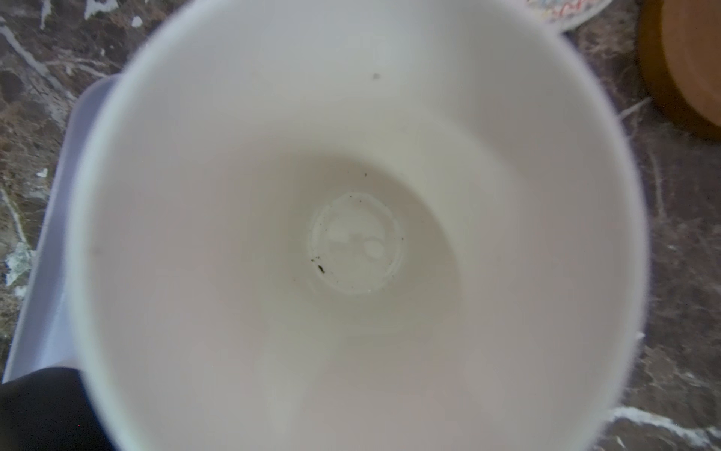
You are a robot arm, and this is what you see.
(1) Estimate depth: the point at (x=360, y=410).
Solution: 6.7 centimeters
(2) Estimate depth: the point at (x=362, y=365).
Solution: 7.4 centimeters
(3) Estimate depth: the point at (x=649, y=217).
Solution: 14.3 centimeters
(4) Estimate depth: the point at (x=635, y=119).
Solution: 14.0 centimeters
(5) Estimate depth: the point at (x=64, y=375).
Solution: 12.2 centimeters
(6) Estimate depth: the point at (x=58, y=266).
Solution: 15.2 centimeters
